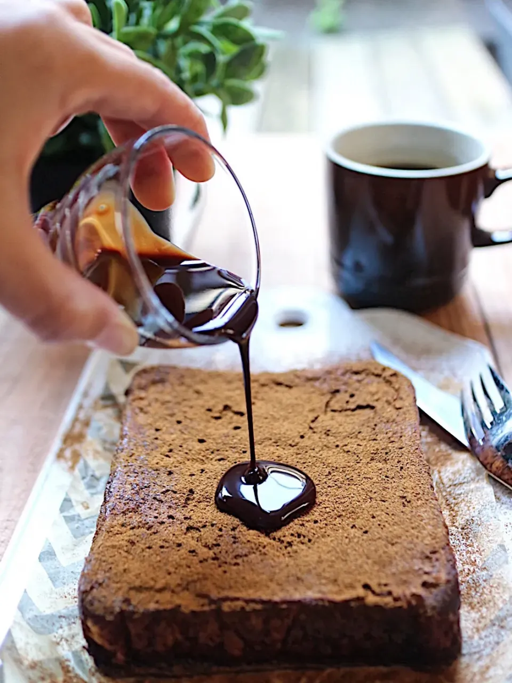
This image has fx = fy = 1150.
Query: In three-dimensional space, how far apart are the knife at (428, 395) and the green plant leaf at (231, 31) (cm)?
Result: ~24.6 cm
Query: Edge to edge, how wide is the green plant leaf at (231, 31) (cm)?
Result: ~1.3 cm
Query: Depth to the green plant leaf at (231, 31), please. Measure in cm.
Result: ~65.8 cm
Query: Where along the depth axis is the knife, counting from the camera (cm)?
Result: ~56.0 cm
